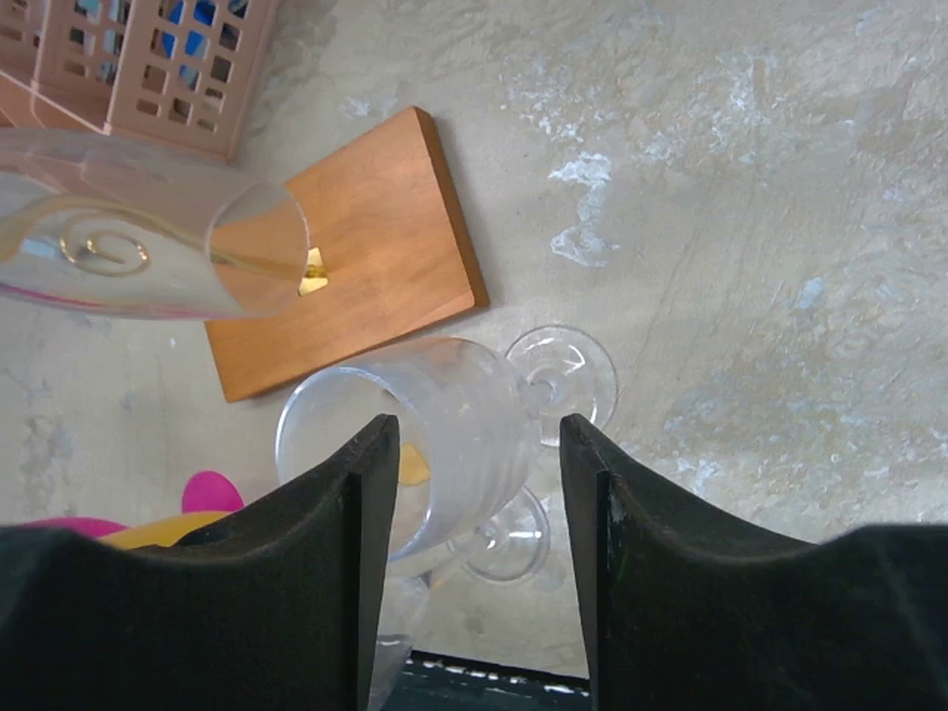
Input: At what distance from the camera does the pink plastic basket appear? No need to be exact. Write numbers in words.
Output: Three hundred sixty-two millimetres.
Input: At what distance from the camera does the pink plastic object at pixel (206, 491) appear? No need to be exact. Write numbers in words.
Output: Four hundred sixty millimetres.
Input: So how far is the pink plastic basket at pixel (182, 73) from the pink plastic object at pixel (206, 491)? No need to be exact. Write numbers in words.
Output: Three hundred two millimetres.
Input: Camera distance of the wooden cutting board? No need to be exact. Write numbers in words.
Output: Three hundred forty millimetres.
